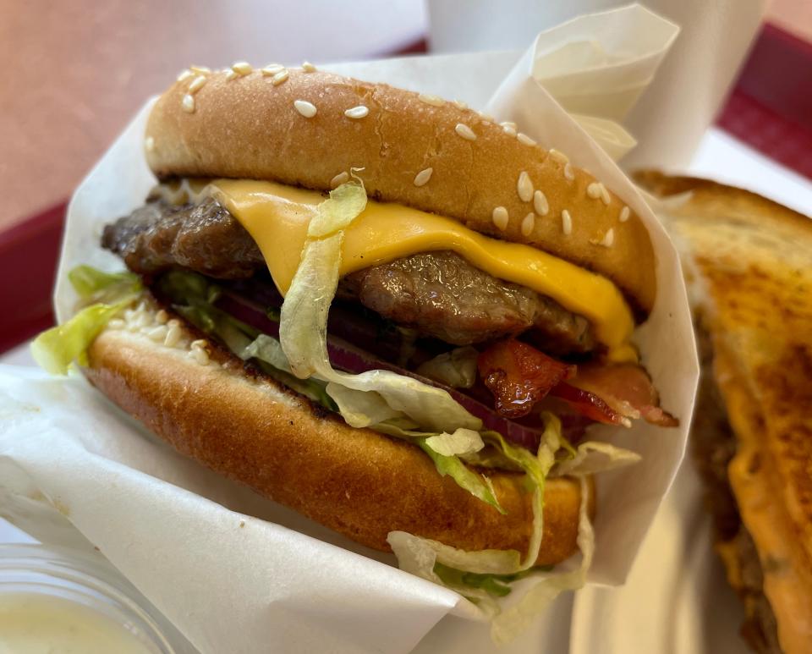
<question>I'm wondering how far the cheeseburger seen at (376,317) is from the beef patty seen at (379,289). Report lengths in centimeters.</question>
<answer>2.2</answer>
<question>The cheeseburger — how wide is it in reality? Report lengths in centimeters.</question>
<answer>11.6</answer>
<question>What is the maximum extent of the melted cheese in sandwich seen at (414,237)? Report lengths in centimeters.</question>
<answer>8.6</answer>
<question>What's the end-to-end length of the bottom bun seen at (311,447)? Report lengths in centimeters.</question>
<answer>10.3</answer>
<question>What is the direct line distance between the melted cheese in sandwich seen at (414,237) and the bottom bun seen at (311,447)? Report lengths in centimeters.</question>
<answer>4.5</answer>
